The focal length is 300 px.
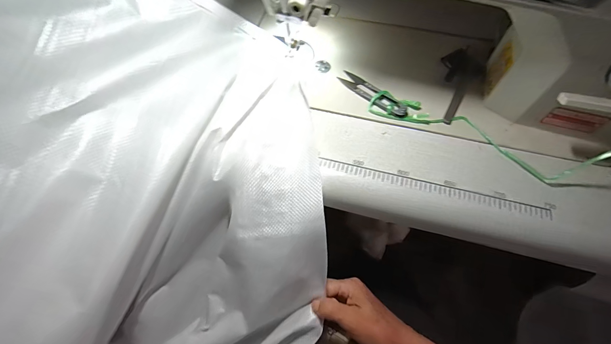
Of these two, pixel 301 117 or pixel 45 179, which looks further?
pixel 301 117

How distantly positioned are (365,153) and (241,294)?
0.209 meters

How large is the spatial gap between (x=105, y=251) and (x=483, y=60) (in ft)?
1.587

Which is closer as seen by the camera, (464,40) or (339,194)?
(339,194)

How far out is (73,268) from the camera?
0.252 m

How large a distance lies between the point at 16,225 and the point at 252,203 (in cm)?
19.4

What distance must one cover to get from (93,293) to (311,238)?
19.9 centimetres

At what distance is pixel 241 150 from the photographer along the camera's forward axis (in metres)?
0.340

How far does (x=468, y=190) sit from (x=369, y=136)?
0.120 meters

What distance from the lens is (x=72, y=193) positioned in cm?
26.5

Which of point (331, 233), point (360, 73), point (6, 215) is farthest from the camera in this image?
point (331, 233)

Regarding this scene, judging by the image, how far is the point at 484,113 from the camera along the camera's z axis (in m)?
0.362

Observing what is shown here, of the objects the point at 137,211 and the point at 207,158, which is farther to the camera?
the point at 207,158

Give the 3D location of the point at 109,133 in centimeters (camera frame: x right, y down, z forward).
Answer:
(-19.0, -3.7, 28.9)

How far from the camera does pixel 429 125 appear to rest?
0.358 m

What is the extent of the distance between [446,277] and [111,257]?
0.690 meters

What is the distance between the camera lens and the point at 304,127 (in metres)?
0.349

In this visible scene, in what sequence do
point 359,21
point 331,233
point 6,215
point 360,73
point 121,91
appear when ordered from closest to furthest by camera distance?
point 6,215, point 121,91, point 360,73, point 359,21, point 331,233

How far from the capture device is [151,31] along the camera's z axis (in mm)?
323

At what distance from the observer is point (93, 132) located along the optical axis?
0.282 meters

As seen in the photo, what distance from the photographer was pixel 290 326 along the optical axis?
0.352m

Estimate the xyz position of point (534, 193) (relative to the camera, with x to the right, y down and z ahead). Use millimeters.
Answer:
(240, 23, 313)

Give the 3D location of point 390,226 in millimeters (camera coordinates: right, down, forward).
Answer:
(139, 89, 486)
